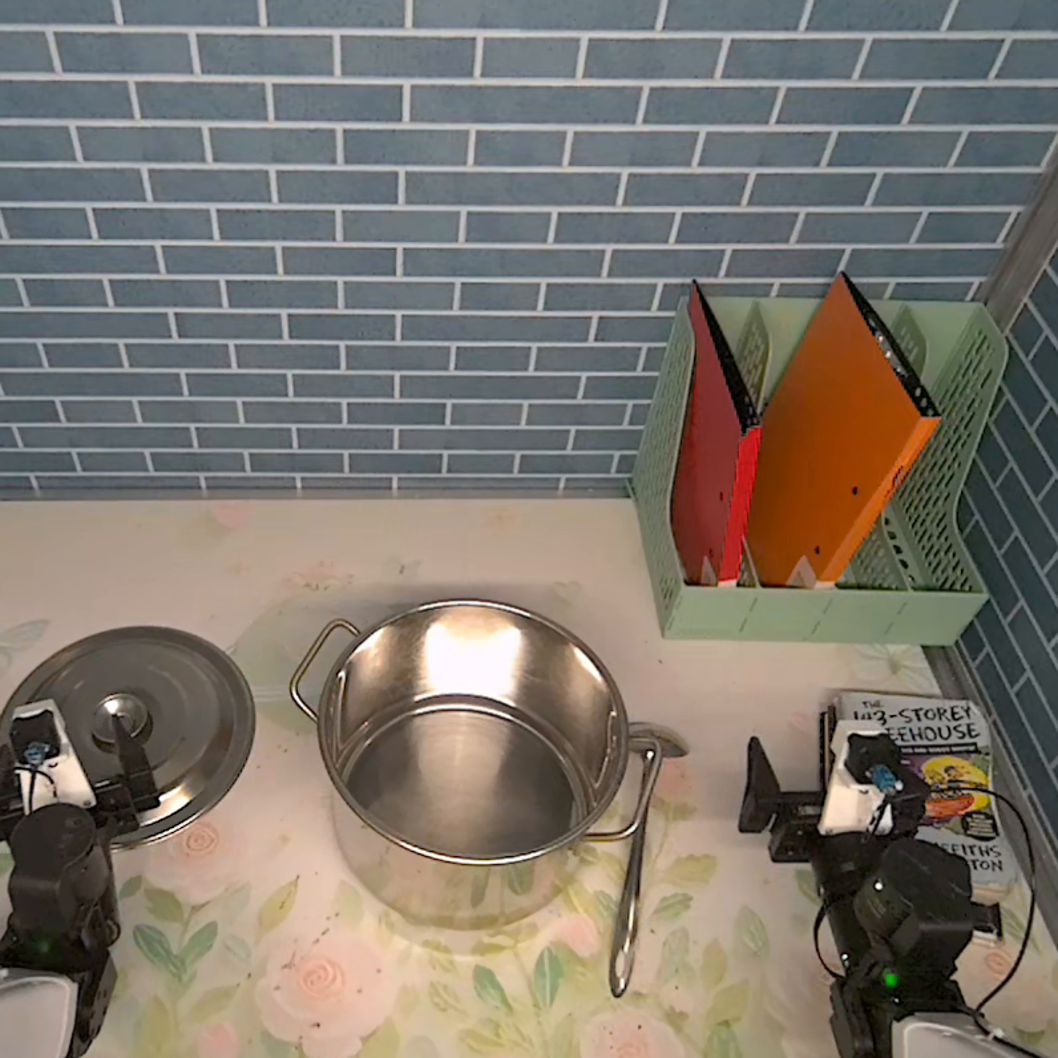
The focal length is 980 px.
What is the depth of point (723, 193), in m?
0.960
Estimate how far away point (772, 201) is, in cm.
97.0
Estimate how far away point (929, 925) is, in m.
0.639
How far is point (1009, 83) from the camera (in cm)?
88.7
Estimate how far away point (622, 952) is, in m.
0.864
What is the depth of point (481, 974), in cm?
86.3
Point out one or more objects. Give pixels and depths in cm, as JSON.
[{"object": "orange folder", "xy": [838, 433], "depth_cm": 101.0}, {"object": "red folder", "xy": [711, 542], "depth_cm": 102.8}, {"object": "green plastic file rack", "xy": [913, 574], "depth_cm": 115.2}]
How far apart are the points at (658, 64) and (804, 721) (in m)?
0.661
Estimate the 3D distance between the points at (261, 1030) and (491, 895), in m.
0.227
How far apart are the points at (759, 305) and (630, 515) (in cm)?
29.4
